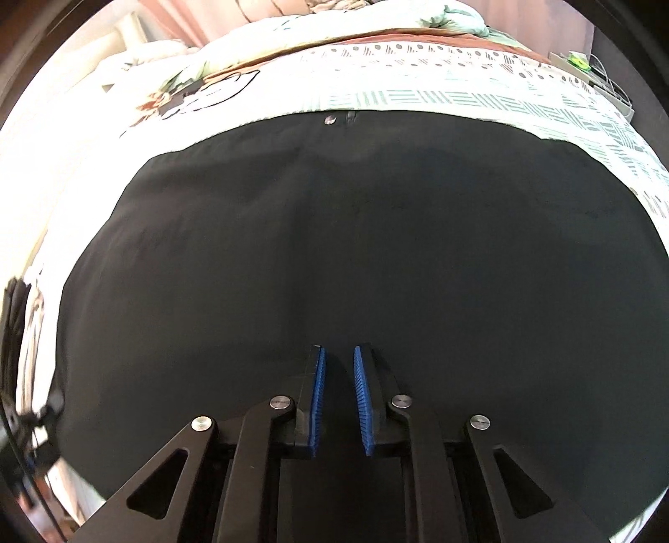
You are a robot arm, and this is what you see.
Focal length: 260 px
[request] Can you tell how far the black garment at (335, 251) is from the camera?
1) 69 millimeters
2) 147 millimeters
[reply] 2
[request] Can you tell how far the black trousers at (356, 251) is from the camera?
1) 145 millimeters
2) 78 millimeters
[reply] 1
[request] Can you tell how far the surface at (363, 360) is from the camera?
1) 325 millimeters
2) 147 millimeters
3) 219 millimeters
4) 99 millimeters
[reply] 4
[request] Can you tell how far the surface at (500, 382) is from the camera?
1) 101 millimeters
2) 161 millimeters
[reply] 1
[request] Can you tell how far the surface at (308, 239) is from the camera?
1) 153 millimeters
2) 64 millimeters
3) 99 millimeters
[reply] 1
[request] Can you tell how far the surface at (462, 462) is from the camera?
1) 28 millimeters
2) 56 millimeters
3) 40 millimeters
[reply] 2
